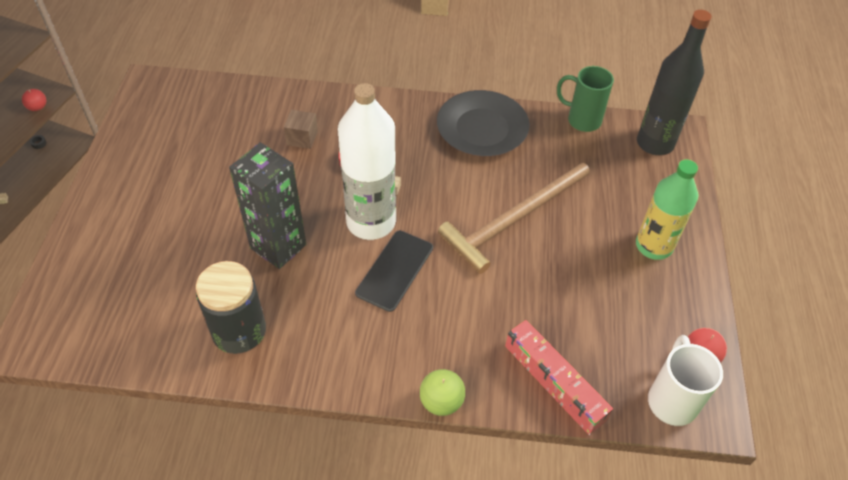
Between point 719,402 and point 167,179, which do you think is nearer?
point 719,402

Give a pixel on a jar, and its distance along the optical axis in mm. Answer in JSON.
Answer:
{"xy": [231, 307], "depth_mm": 1153}

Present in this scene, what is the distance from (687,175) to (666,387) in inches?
13.06

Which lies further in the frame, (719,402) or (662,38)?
(662,38)

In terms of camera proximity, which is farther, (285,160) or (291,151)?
(291,151)

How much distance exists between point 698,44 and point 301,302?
2.625 feet

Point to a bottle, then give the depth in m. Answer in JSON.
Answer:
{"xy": [368, 165], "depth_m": 1.244}

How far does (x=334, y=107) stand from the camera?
1.595 meters

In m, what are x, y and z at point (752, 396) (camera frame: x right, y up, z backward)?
(0.894, -0.426, -2.158)

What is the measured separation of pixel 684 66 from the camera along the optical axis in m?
1.374

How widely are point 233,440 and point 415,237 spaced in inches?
37.98

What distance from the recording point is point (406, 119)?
157.9cm

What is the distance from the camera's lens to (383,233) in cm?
139.7

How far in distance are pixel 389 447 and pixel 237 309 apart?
3.291ft

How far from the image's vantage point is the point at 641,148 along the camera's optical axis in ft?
5.071

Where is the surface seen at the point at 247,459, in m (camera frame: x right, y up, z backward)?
(-0.449, -0.559, -2.020)

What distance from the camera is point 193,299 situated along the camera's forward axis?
131.7 cm

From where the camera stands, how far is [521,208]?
141.7 cm

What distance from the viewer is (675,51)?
1.383m
